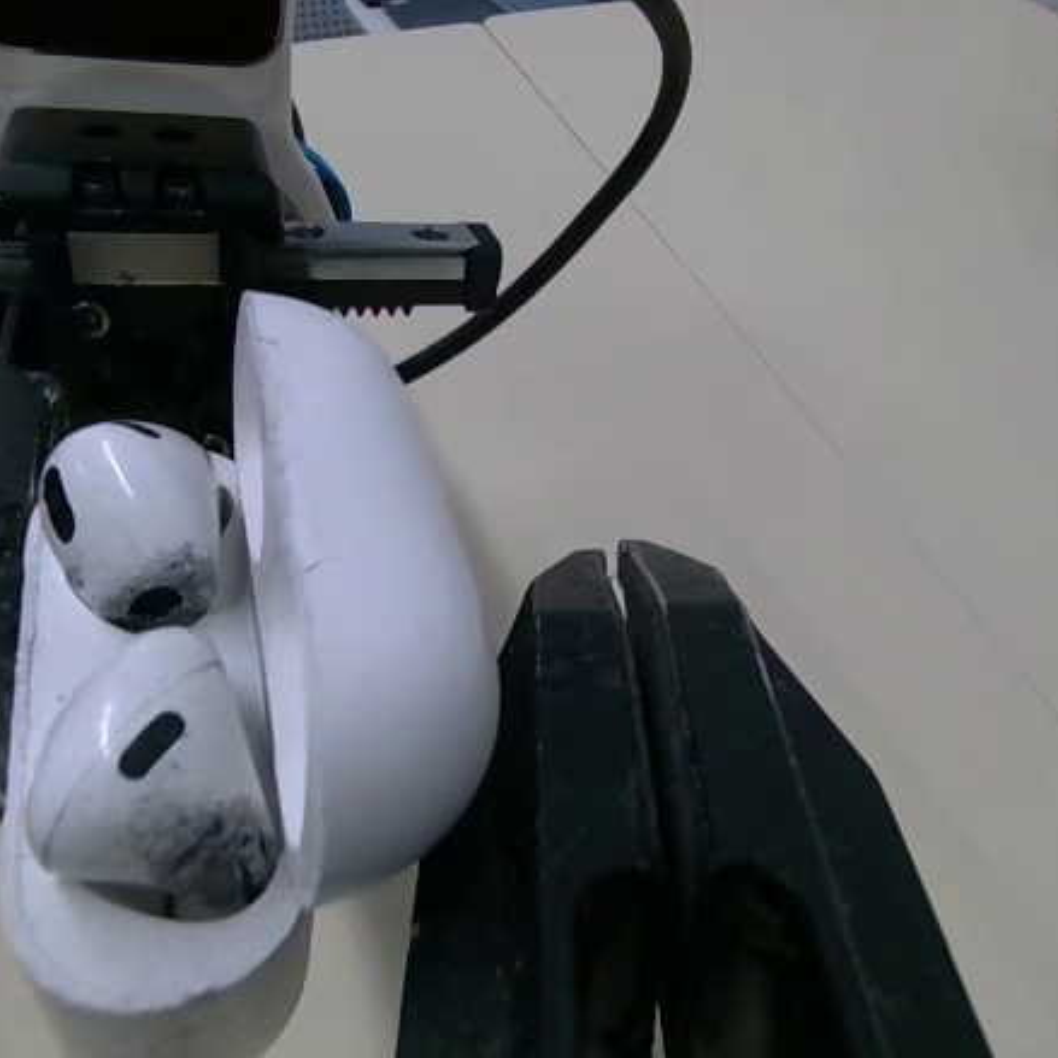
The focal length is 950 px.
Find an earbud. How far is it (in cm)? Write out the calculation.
Pixel: (145, 798)
Opposite edges: (136, 886), (198, 638)
Span in the image = √((198 − 136)² + (886 − 638)²) = 256 px
Real span ≈ 1.7 cm
Distance = focal length × real span / span in the image = 950 × 1.7 / 256 = 6.3 cm
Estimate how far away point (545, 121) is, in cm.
53.3
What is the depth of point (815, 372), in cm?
39.6
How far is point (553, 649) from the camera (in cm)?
7.0
